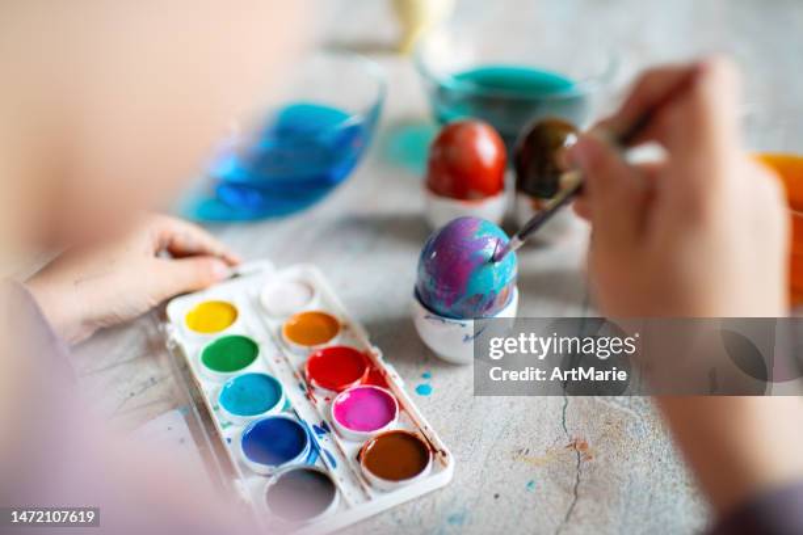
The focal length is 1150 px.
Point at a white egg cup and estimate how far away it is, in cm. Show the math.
Location: (452, 331)
Opposite edges: (419, 335), (514, 316)
Span in the image = sqrt((514 - 419)^2 + (335 - 316)^2) = 97 px
Real span: about 4.6 cm
Depth = focal length * real span / span in the image = 1150 * 4.6 / 97 = 54.5 cm
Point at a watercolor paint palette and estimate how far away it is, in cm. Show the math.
Location: (303, 400)
Opposite edges: (209, 290), (390, 505)
Span in the image = sqrt((390 - 209)^2 + (505 - 290)^2) = 281 px
Real span: about 12.7 cm
Depth = focal length * real span / span in the image = 1150 * 12.7 / 281 = 52.0 cm
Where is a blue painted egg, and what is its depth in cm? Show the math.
Location: (465, 270)
Opposite edges: (453, 317), (479, 218)
Span in the image = sqrt((479 - 453)^2 + (317 - 218)^2) = 102 px
Real span: about 4.7 cm
Depth = focal length * real span / span in the image = 1150 * 4.7 / 102 = 53.0 cm
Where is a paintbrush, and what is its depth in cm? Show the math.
Location: (577, 177)
Opposite edges: (491, 261), (696, 70)
Span in the image = sqrt((696 - 491)^2 + (261 - 70)^2) = 280 px
Real span: about 11.3 cm
Depth = focal length * real span / span in the image = 1150 * 11.3 / 280 = 46.4 cm
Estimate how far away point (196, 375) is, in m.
0.531
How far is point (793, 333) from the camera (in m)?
0.542
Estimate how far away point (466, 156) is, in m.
0.594
